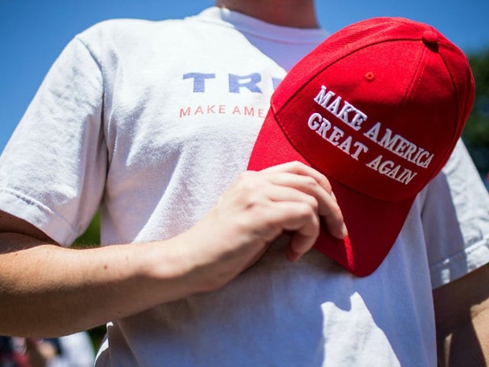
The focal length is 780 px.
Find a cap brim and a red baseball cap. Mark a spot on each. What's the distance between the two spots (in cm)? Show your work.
Cap brim: at (353, 205), depth ≈ 73.1 cm
Red baseball cap: at (371, 126), depth ≈ 70.3 cm
Difference across the image ≈ 7.3 cm
Depth difference = 73.1 - 70.3 = 2.8 cm
Distance = √(difference across the image² + depth difference²) = √(7.3² + 2.8²) = 7.8 cm
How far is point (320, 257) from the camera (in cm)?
71.4
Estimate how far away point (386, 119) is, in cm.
70.3
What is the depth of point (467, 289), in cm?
83.2
